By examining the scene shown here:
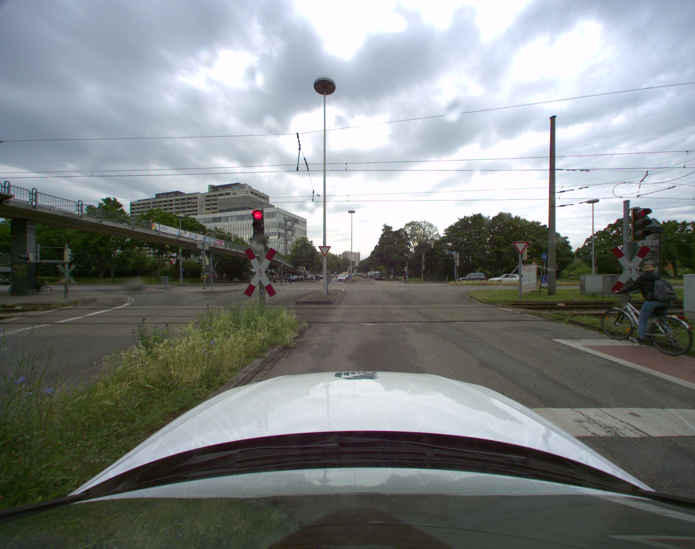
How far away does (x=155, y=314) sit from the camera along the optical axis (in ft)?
34.2

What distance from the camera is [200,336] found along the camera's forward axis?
383cm

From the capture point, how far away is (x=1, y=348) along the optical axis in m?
2.09

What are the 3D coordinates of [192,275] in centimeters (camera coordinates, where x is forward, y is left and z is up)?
(6473, 3978, -65)

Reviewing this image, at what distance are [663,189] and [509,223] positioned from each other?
43694mm

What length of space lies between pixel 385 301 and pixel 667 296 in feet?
33.9

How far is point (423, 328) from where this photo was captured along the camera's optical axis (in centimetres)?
712

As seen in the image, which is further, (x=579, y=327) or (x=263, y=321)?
(x=579, y=327)

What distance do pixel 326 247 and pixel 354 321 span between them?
9655mm

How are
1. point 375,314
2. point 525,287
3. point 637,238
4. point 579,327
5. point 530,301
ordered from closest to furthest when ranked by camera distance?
1. point 579,327
2. point 375,314
3. point 530,301
4. point 525,287
5. point 637,238

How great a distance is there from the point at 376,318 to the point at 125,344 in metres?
6.62

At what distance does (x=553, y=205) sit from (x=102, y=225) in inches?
1321

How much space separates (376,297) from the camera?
1566cm

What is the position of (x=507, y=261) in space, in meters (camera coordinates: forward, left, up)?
(51.08, -30.58, 2.18)

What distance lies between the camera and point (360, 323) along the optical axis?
7914 millimetres

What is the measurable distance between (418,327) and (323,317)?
11.2 ft

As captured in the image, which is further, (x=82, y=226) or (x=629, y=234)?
(x=82, y=226)

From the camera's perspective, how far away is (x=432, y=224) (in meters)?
68.2

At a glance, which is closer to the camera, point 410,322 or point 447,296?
point 410,322

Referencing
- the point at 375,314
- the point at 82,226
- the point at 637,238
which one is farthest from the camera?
the point at 82,226

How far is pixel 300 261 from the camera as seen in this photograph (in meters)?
51.1

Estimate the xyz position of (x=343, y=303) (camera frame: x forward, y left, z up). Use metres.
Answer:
(13.78, 0.48, -1.57)

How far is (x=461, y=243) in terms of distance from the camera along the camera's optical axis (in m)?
51.4
